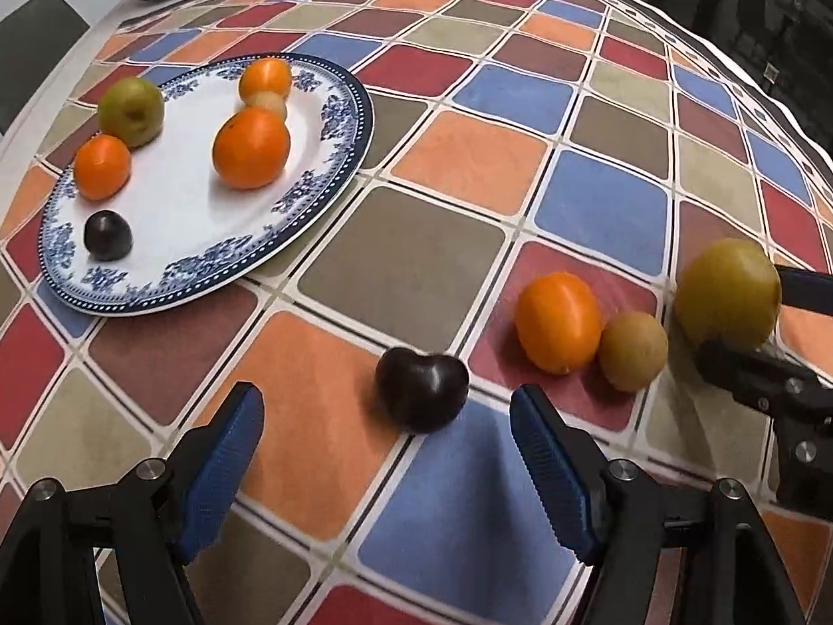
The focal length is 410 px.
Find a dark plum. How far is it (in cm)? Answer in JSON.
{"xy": [422, 387], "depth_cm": 11.6}
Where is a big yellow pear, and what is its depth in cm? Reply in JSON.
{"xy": [727, 294], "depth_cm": 10.9}
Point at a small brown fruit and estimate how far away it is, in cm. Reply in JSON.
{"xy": [633, 350], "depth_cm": 11.8}
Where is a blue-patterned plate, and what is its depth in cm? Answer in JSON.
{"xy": [318, 203], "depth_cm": 16.8}
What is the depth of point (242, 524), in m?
0.114
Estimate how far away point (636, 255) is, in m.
0.162
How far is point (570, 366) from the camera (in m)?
0.123
